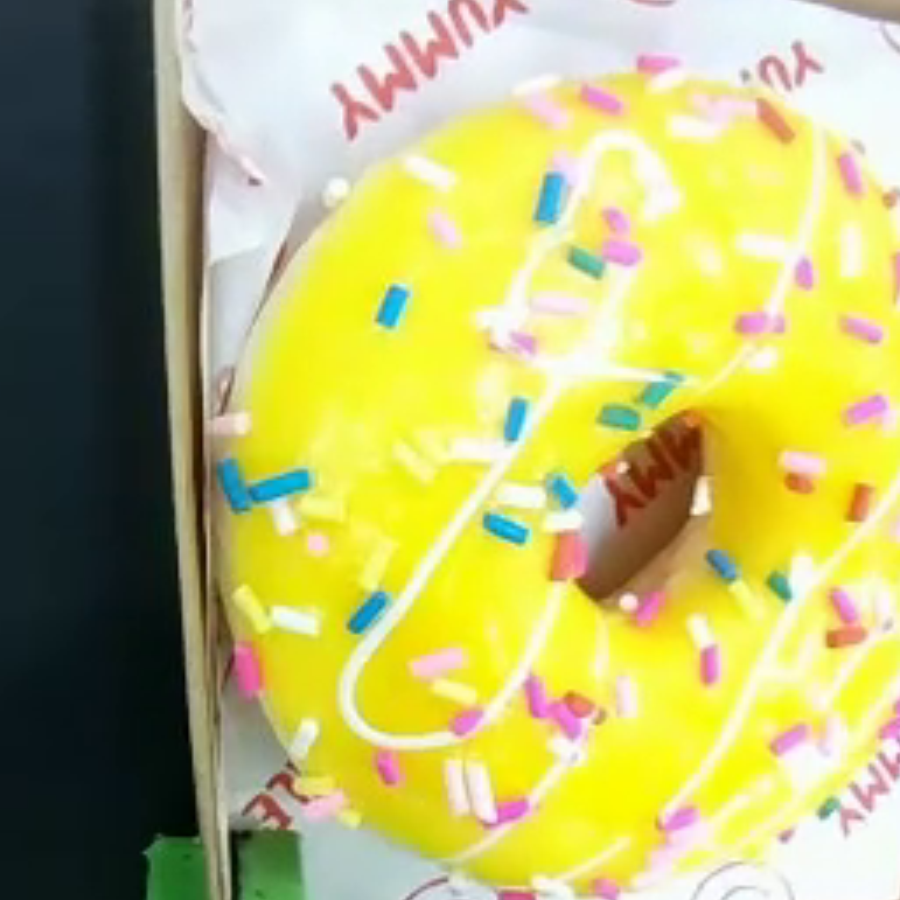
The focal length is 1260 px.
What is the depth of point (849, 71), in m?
0.136
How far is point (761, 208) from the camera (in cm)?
10.8
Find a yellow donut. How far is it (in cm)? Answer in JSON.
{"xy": [600, 257], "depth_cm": 10.5}
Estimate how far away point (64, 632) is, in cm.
15.1
